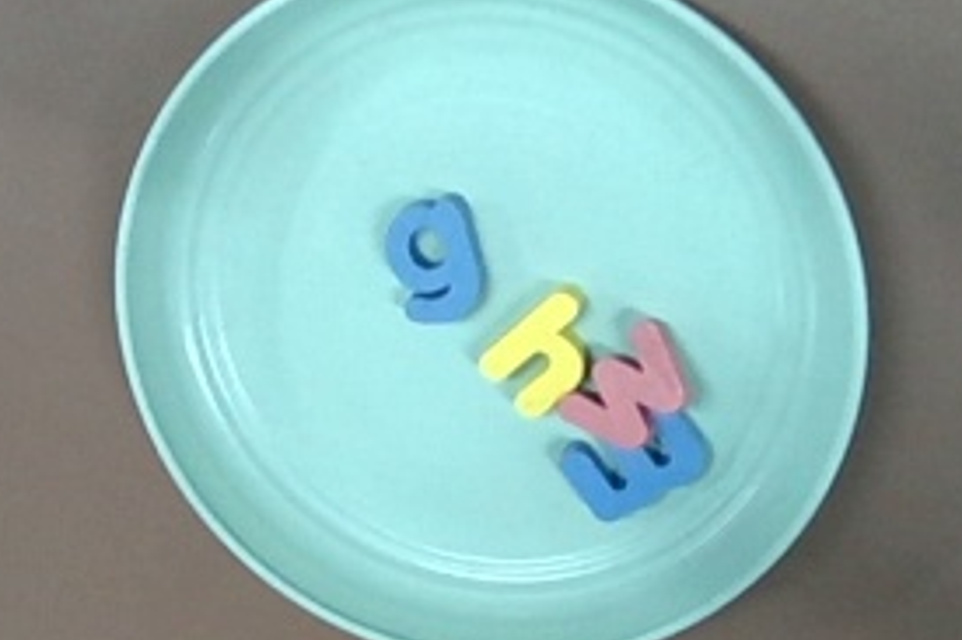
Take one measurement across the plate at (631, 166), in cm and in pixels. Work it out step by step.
Physical span ≈ 19.8 cm
Edges: (120, 306), (865, 306)
Span in the image = 865 - 120 = 745 px
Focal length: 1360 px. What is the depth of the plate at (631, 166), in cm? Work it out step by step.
Depth = focal length * physical span / span in the image = 1360 * 19.8 / 745 = 36.1 cm
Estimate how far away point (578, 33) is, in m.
0.339
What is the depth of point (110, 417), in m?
0.431
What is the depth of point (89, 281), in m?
0.414
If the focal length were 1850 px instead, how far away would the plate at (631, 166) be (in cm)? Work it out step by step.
Depth = focal length * physical span / span in the image = 1850 * 19.8 / 745 = 49.2 cm
